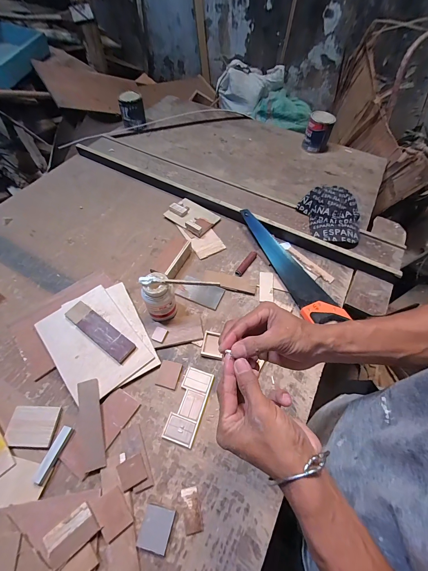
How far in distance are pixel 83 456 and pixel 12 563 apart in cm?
16.0

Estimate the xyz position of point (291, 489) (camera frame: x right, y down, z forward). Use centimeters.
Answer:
(6.8, 17.8, 22.5)

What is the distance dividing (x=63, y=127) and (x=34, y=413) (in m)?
1.72

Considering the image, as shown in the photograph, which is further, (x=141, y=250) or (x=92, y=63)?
(x=92, y=63)

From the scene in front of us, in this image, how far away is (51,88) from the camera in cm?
148.4

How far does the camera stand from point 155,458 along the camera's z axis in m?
0.53

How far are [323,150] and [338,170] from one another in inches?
5.26

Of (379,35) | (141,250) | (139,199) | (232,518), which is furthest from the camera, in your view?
(379,35)

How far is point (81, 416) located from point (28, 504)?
0.15 m

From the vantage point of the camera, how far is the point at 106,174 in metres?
1.10

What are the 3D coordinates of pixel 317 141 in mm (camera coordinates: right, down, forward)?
(462, -643, 1158)

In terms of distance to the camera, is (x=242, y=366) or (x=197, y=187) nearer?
(x=242, y=366)

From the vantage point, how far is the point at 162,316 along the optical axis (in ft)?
2.26

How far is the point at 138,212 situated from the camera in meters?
0.97

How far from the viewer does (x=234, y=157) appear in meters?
1.21

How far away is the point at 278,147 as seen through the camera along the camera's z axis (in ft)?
4.03

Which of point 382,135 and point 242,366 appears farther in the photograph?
point 382,135

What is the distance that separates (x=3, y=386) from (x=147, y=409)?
348mm

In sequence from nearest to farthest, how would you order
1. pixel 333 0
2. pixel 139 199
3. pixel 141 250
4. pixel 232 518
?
1. pixel 232 518
2. pixel 141 250
3. pixel 139 199
4. pixel 333 0

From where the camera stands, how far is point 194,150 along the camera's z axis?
1.23 m

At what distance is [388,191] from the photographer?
120.6 centimetres

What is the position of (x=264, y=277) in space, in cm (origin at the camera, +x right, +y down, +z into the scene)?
(15.3, -2.6, 79.2)

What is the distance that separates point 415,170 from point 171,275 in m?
1.13
